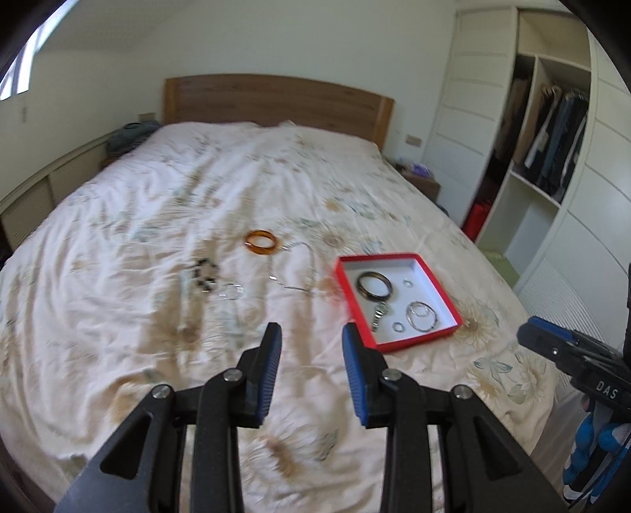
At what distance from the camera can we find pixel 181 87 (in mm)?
1288

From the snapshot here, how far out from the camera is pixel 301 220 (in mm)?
635

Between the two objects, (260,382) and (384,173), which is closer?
(260,382)

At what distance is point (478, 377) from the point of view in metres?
0.33

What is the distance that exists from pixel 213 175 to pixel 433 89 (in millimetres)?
2082

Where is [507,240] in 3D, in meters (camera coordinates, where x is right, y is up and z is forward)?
(1.640, 0.213, 1.539)

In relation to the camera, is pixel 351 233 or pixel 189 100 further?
pixel 189 100

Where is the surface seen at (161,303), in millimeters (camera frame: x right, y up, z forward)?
(-241, -60, 330)

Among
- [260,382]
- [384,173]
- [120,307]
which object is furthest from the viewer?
[384,173]

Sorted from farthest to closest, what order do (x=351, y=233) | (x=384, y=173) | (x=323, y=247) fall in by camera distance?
(x=384, y=173) → (x=351, y=233) → (x=323, y=247)

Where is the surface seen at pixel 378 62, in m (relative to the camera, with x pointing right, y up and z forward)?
(0.536, 1.663, 1.402)

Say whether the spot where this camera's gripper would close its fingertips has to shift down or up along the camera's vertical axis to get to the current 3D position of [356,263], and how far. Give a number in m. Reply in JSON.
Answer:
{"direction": "up", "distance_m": 0.039}

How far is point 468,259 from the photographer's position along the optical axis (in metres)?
0.62

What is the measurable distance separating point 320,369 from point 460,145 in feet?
6.63

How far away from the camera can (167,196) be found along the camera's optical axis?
593mm

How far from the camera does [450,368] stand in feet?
1.14

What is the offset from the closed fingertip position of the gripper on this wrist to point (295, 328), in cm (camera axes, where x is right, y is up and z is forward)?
(-2.7, -6.5, 24.3)

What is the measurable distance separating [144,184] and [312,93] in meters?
1.46

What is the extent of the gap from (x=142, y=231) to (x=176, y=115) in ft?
5.38

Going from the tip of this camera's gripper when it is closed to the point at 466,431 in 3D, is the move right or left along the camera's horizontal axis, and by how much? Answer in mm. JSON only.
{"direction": "right", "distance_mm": 43}

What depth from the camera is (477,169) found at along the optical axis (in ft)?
4.51

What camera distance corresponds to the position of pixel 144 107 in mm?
1328

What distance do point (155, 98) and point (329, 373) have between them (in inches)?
88.03

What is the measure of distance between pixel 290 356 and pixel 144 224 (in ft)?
1.49

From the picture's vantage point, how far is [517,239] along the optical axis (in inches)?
58.63

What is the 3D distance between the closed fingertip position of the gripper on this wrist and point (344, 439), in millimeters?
218

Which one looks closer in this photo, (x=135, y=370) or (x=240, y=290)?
(x=135, y=370)
